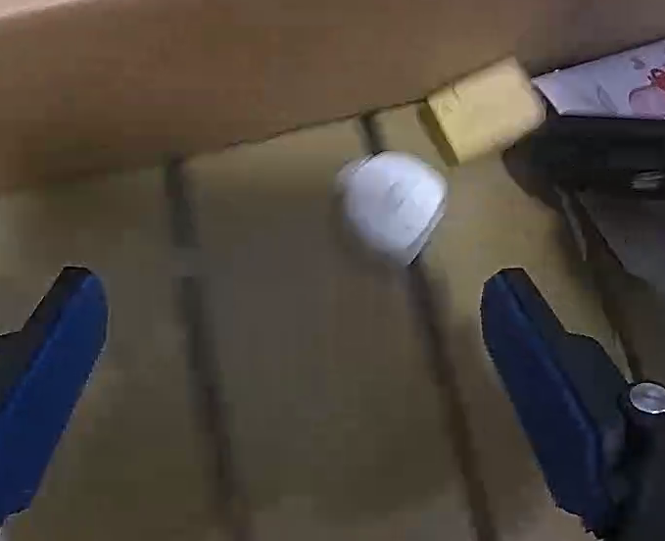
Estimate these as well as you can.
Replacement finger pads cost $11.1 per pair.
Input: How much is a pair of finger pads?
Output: $11.1 per pair
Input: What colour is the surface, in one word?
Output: Brown
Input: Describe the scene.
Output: Two dark blue gripper fingers are open above a brownish surface crossed by dark lines. A rounded white object and a yellow block lie near a brown wall-like edge. At the right are a black object and part of a white item with a printed design.
Input: How far does point column 269, row 362 lie from the point of view of this shot?
Output: 14.7 cm.
Input: Where along the depth axis is point column 182, row 6, counting from the camera?
Output: 10.5 cm.
Input: Of the point at column 140, row 72 and point column 10, row 399, which one is farther from the camera?
Output: The point at column 140, row 72.
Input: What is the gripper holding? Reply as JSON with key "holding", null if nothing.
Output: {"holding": null}
